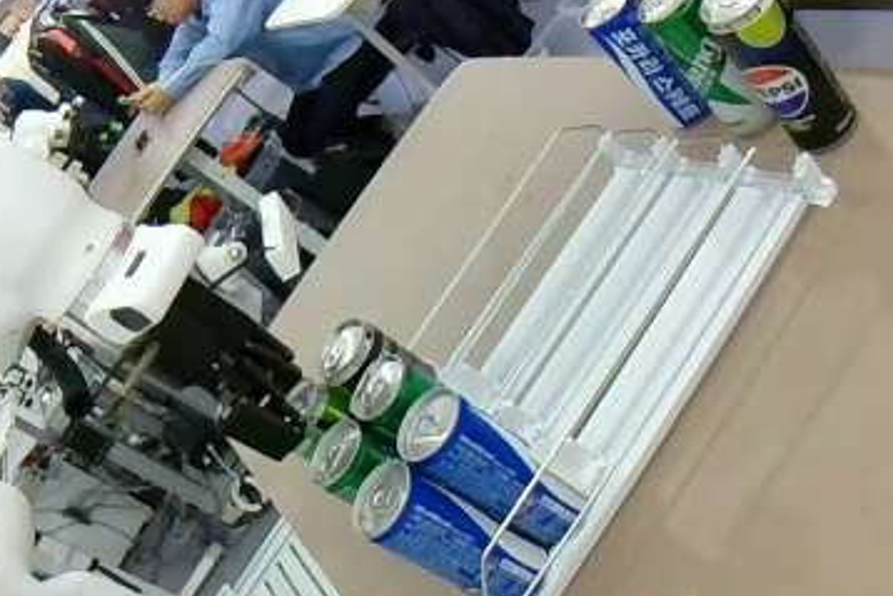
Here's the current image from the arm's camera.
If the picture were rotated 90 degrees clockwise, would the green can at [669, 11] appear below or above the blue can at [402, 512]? below
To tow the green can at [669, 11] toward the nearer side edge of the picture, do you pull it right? yes
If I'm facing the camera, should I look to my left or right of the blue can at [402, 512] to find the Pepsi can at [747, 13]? left
